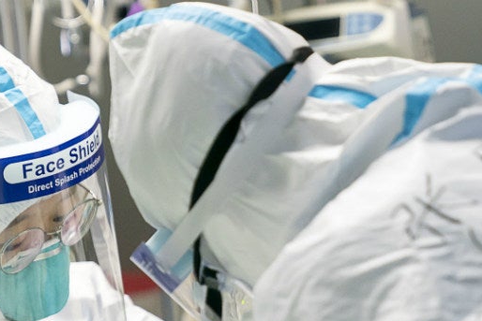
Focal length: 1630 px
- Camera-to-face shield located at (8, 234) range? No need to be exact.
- 1.5 m
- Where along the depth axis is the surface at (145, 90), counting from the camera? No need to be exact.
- 1.3 m
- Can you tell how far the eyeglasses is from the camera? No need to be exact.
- 1.5 m
